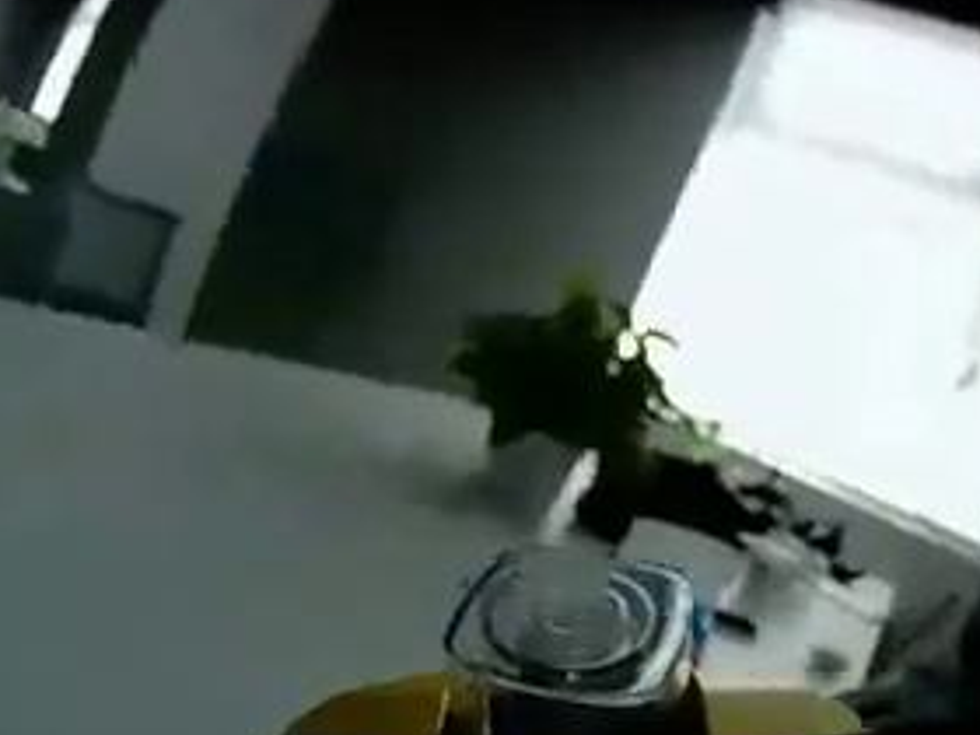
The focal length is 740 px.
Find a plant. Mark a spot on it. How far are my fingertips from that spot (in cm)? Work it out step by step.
Where the fingertips would meet: at (528, 643), depth: about 12.4 cm
Plant: at (565, 372), depth: about 110.6 cm
Ahead = object depth - fingertip depth = 110.6 - 12.4 = 98.2 cm
Right of the fingertips: about 3.6 cm
Down from the fingertips: about -2.8 cm
Straight-line distance = sqrt(ahead^2 + right^2 + down^2) = sqrt(98.2^2 + 3.6^2 + (-2.8)^2) = 98.3 cm
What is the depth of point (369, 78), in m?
3.06
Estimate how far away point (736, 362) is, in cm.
247.6
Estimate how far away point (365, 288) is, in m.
2.96
